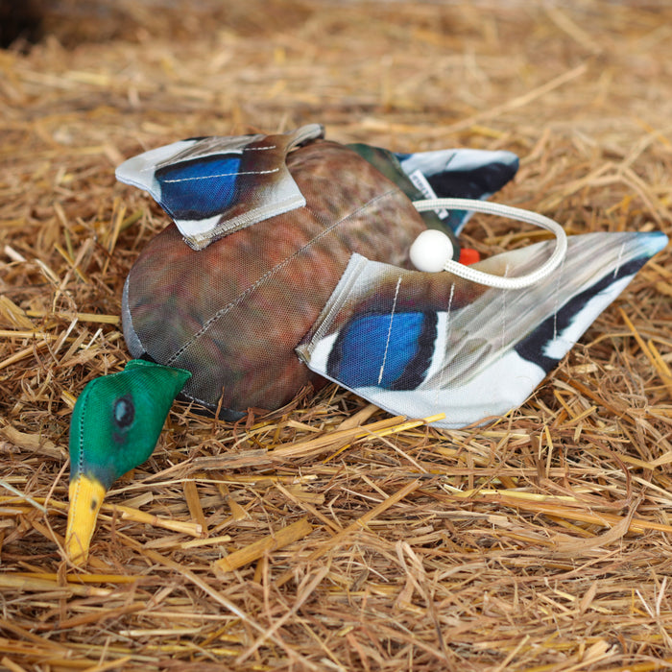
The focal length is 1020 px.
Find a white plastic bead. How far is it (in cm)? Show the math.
Location: (431, 251)
Opposite edges: (416, 267), (445, 235)
Apparent span = sqrt((445 - 416)^2 + (267 - 235)^2) = 43 px
Real span ≈ 2.4 cm
Distance = focal length * real span / apparent span = 1020 * 2.4 / 43 = 56.9 cm
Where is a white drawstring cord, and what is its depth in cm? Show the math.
Location: (509, 214)
Opposite edges: (413, 203), (559, 264)
Apparent span = sqrt((559 - 413)^2 + (264 - 203)^2) = 158 px
Real span ≈ 9.2 cm
Distance = focal length * real span / apparent span = 1020 * 9.2 / 158 = 59.4 cm
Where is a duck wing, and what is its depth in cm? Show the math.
Location: (468, 327)
Opposite edges: (312, 368), (666, 241)
Apparent span = sqrt((666 - 312)^2 + (368 - 241)^2) = 376 px
Real span ≈ 21.2 cm
Distance = focal length * real span / apparent span = 1020 * 21.2 / 376 = 57.5 cm
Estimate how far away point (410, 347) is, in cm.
56.2
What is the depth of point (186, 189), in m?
0.548
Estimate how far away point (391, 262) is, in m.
0.578
